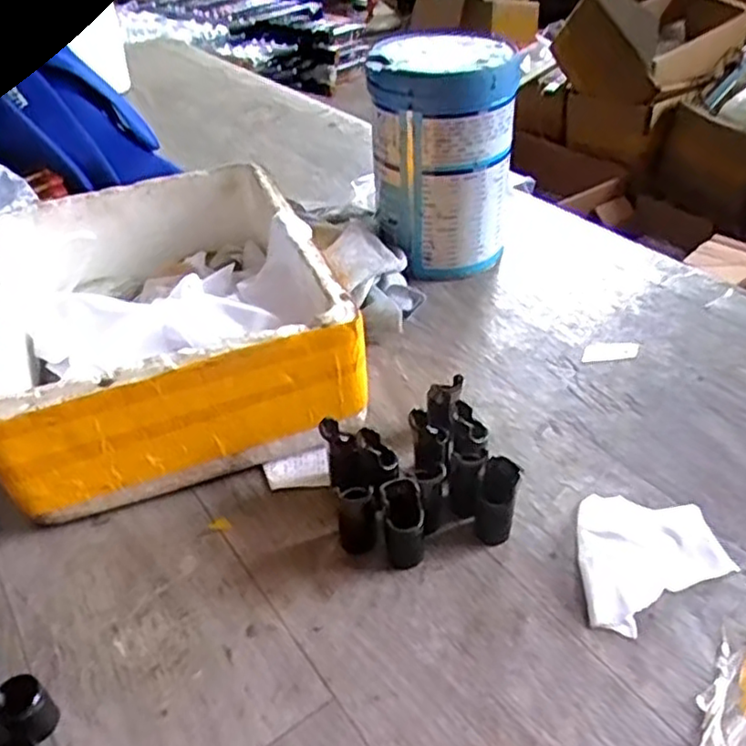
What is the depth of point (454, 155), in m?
0.581
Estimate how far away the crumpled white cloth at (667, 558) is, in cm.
39.7
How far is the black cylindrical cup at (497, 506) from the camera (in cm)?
41.2
